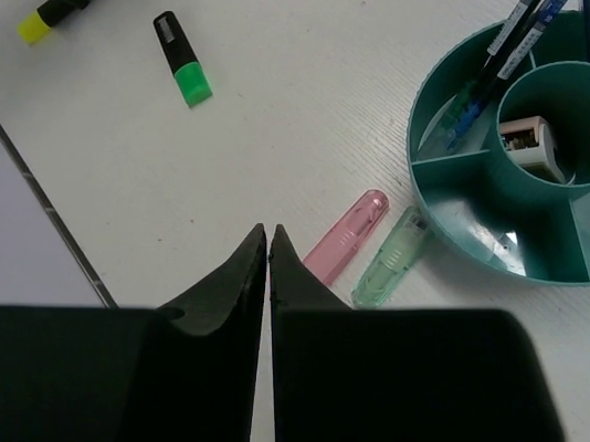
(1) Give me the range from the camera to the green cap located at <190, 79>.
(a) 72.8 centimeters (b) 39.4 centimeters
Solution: (b) 39.4 centimeters
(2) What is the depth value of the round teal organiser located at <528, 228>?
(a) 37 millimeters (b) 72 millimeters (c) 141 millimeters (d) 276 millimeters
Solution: (d) 276 millimeters
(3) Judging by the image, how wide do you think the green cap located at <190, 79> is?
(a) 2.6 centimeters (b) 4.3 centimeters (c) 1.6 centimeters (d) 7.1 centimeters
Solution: (a) 2.6 centimeters
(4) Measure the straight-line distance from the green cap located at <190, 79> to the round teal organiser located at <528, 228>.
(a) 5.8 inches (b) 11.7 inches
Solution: (b) 11.7 inches
